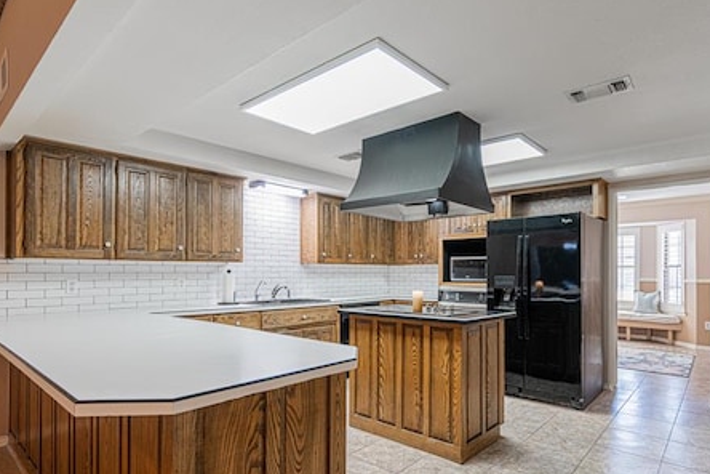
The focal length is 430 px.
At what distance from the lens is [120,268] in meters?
3.96

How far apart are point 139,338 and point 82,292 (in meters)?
1.94

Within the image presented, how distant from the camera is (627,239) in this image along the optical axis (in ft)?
24.6

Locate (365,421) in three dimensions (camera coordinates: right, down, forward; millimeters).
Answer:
(93, 1447, 3274)

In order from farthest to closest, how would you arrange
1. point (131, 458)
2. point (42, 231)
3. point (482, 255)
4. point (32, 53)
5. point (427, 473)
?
1. point (482, 255)
2. point (42, 231)
3. point (427, 473)
4. point (32, 53)
5. point (131, 458)

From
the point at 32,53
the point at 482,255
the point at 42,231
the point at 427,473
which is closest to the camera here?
the point at 32,53

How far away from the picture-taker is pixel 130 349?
1.89 meters

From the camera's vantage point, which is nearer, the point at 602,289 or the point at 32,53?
the point at 32,53

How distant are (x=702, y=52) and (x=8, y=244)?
14.9 ft

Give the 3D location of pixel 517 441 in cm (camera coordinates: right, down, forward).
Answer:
(121, 151, 298)

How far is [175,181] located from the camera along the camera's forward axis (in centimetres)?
413

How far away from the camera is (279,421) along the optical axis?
59.0 inches

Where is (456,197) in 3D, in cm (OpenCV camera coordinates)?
(74, -27, 305)

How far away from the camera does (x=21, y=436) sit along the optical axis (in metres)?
2.96

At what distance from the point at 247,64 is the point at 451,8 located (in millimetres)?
944

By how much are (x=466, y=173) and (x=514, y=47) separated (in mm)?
1096

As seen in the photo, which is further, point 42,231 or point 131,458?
point 42,231

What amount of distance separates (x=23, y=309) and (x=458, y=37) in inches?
140

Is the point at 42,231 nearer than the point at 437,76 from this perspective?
No

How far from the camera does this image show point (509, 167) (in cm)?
466

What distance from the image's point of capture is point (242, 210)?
4581 millimetres

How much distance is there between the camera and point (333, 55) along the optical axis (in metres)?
2.36

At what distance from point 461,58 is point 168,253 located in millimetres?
2964
